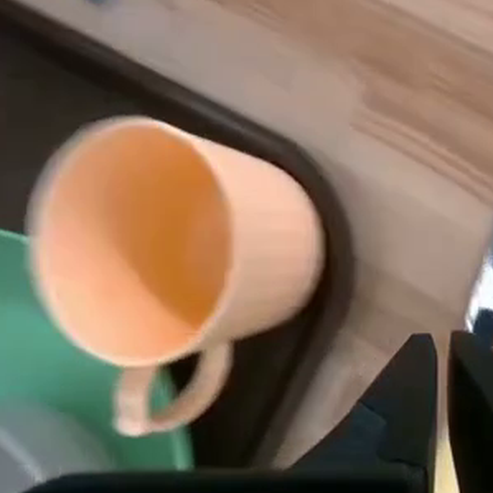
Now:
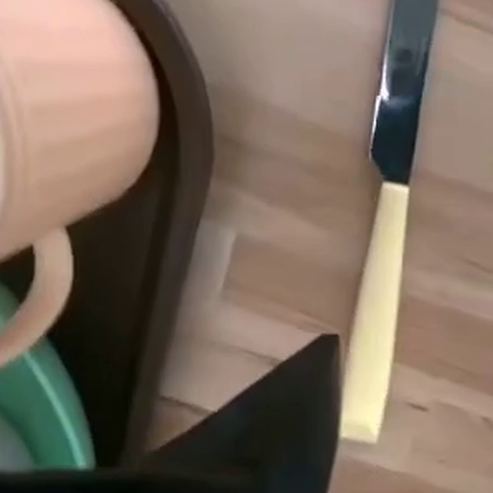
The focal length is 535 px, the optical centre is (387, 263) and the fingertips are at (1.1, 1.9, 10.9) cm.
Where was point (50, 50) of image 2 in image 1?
[274, 223]
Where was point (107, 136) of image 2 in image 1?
[287, 281]
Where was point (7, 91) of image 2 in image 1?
[249, 243]
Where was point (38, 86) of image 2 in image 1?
[263, 243]
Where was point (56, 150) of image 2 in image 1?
[257, 284]
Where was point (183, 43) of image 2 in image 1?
[347, 228]
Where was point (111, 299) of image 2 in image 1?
[242, 404]
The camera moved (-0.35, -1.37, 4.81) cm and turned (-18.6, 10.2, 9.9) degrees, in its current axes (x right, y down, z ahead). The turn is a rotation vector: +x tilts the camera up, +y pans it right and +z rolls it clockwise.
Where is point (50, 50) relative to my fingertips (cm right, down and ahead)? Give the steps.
Match in image 1: (274, 223)
Lens distortion: small
Without the rotation = (274, 223) rotated by (18.6, -10.2, -9.9) degrees = (133, 62)
Parallax in x = 133 - 50 = 83 px
Pixels from centre = 133 - 387 = -254 px
Depth = (focal length · move right - pixels from centre · move ahead) / parallax = (535 · (-0.35) - (-254) · 4.81) / 83 = (-187.25 - (-1221.74)) / 83 = 1034.49 / 83 = 12.5 cm
Right of the camera = (x - centre x) · depth / focal length = (50 - 387) · 12.5 / 535 = -7.9 cm
Down from the camera = (y - centre y) · depth / focal length = (50 - 263) · 12.5 / 535 = -5.0 cm
Offset = (right, down, depth) - fingertips = (-7.9, -5.0, 12.5) - (1.1, 1.9, 10.9) = (-9.0, -6.9, 1.6) cm
Between the fingers? no
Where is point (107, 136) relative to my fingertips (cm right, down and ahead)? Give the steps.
Match in image 1: (287, 281)
Lens distortion: small
Without the rotation = (287, 281) rotated by (18.6, -10.2, -9.9) degrees = (167, 127)
Parallax in x = 167 - 107 = 60 px
Pixels from centre = 167 - 387 = -220 px
Depth = (focal length · move right - pixels from centre · move ahead) / parallax = (535 · (-0.35) - (-220) · 4.81) / 60 = (-187.25 - (-1058.2)) / 60 = 870.95 / 60 = 14.5 cm
Right of the camera = (x - centre x) · depth / focal length = (107 - 387) · 14.5 / 535 = -7.6 cm
Down from the camera = (y - centre y) · depth / focal length = (136 - 263) · 14.5 / 535 = -3.4 cm
Offset = (right, down, depth) - fingertips = (-7.6, -3.4, 14.5) - (1.1, 1.9, 10.9) = (-8.7, -5.3, 3.6) cm
Between the fingers? no
